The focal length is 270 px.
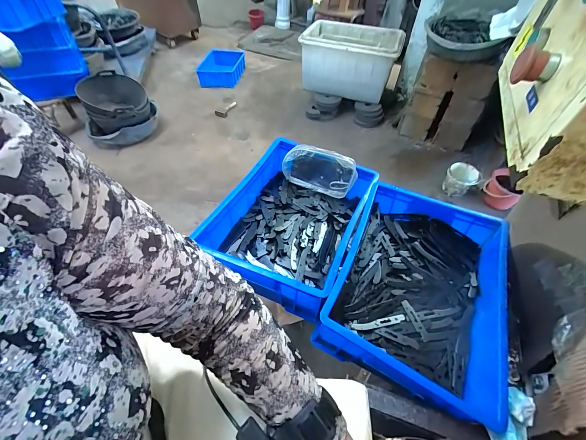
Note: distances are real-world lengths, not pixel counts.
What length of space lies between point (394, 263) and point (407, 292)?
69 mm

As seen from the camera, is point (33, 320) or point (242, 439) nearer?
point (33, 320)

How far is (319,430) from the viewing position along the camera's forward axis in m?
0.252

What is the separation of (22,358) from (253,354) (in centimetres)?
16.4

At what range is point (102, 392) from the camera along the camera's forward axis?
0.591ft

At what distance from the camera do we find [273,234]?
0.657 metres

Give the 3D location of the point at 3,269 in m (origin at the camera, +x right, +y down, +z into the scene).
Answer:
(-0.142, 0.024, 0.135)

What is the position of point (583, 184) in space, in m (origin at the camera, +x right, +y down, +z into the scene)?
(0.291, -0.036, 0.275)

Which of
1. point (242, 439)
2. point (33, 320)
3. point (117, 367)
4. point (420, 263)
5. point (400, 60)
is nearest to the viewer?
point (33, 320)

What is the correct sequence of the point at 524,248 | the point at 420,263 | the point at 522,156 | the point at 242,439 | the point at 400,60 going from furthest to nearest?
the point at 400,60 → the point at 420,263 → the point at 524,248 → the point at 522,156 → the point at 242,439

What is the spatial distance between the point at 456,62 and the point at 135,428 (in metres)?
2.133

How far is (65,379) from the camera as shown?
0.531ft

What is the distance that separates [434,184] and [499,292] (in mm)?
1370

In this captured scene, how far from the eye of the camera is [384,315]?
0.568 metres

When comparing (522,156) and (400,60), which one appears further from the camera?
(400,60)

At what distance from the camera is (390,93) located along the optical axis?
230.0 centimetres

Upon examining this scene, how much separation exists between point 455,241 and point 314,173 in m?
0.387

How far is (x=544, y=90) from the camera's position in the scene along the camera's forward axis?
303 millimetres

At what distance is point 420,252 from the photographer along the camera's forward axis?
641mm

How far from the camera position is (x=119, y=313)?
0.655 feet

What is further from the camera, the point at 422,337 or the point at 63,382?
the point at 422,337

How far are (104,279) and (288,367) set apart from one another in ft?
0.592

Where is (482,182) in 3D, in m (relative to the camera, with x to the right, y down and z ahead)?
(1.213, -0.243, 1.756)
